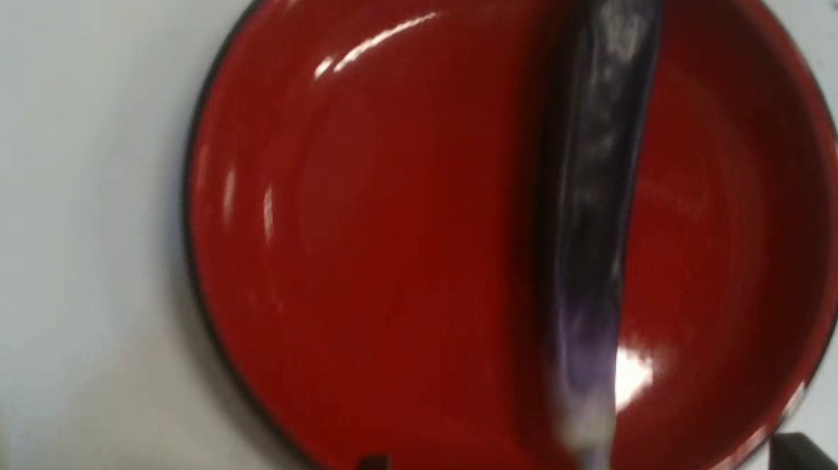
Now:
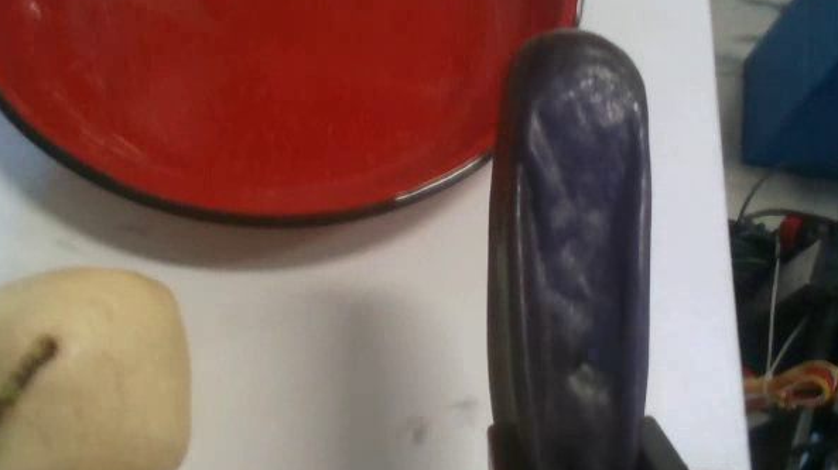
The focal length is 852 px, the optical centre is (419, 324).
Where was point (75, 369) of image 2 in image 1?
out of view
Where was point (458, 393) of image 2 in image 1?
out of view
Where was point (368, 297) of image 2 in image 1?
out of view
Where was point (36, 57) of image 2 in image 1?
[256, 267]
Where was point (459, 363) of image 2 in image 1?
out of view
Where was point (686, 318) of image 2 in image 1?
out of view
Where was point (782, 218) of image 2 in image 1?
out of view
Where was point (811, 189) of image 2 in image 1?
out of view
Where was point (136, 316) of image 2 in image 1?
out of view
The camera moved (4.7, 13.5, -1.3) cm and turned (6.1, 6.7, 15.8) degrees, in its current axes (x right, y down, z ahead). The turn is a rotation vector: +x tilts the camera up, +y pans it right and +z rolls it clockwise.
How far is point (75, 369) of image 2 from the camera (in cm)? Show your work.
In image 1: out of view, so can't triangulate
Estimated depth ≈ 21.9 cm
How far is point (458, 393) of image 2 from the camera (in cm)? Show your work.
In image 1: out of view, so can't triangulate
Estimated depth ≈ 31.9 cm
